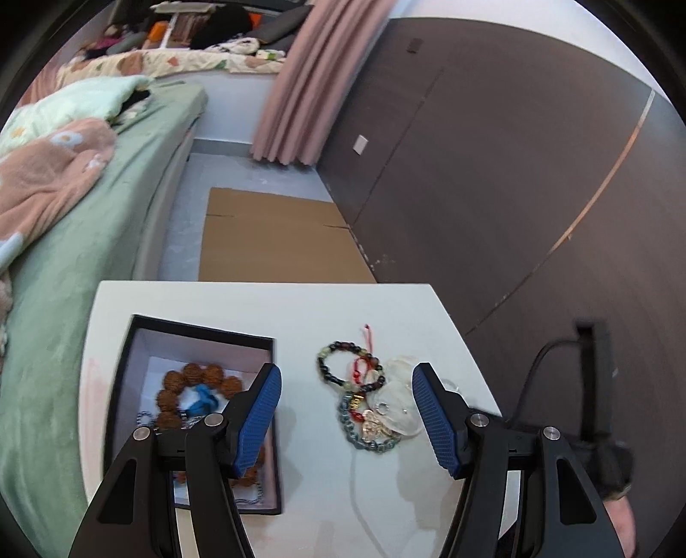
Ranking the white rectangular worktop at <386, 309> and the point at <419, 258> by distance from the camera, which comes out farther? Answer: point at <419, 258>
